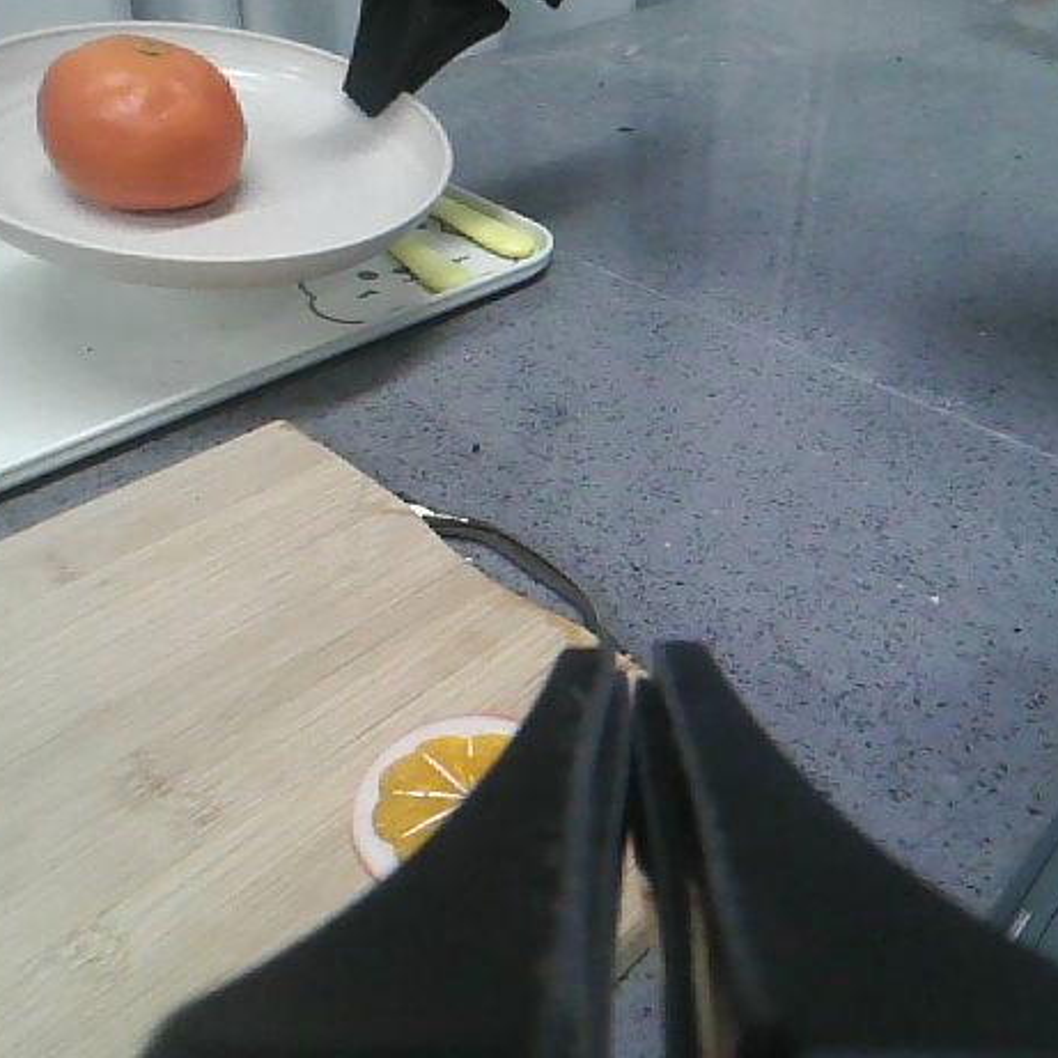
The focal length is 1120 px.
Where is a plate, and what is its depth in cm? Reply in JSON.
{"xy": [336, 180], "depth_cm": 50.0}
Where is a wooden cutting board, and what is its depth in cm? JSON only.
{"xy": [152, 689], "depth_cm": 31.9}
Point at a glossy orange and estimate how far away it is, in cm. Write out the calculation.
Location: (141, 127)
Edges: (141, 37), (141, 209)
Size in the image = 209 − 37 = 172 px
Real size ≈ 6.3 cm
Distance from the camera = focal length × real size / size in the image = 1120 × 6.3 / 172 = 41.0 cm
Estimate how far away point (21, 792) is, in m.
0.289
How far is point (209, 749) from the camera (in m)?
0.303
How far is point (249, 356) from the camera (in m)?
0.488
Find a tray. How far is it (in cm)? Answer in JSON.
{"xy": [35, 363], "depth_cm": 47.7}
